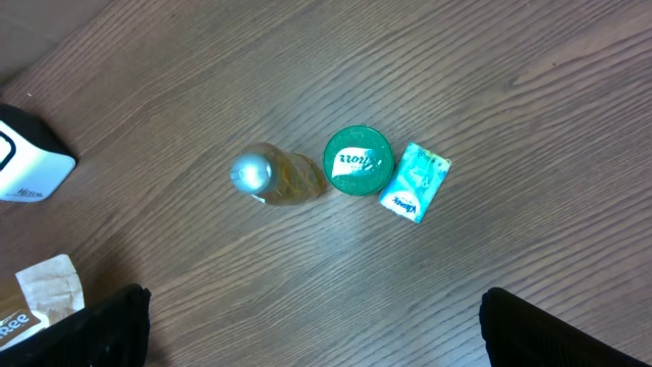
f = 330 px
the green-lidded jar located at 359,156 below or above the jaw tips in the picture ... Above.
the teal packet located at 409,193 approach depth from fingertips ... 240 mm.
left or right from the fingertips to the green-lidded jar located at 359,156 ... Right.
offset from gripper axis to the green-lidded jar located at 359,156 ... Right 31 mm; down 31 mm.
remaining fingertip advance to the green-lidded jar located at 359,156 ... 208 mm.
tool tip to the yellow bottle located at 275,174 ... 155 mm.
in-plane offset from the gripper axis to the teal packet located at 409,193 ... Right 89 mm; down 83 mm.
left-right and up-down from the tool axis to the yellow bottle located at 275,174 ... Left 35 mm; down 24 mm.
